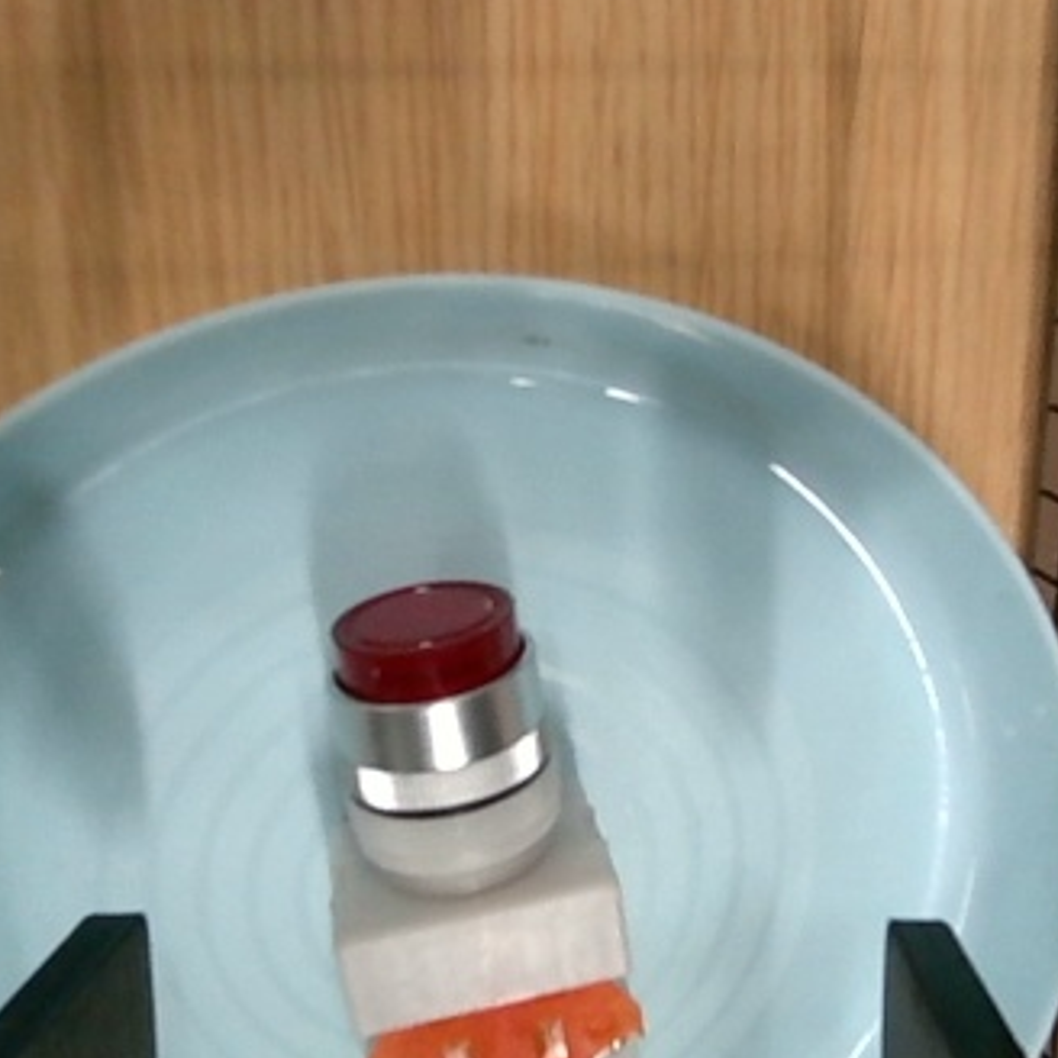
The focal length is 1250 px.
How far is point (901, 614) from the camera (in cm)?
18.1
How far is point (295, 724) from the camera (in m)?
0.177
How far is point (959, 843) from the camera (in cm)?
19.2
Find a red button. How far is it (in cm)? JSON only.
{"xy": [437, 643], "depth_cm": 16.2}
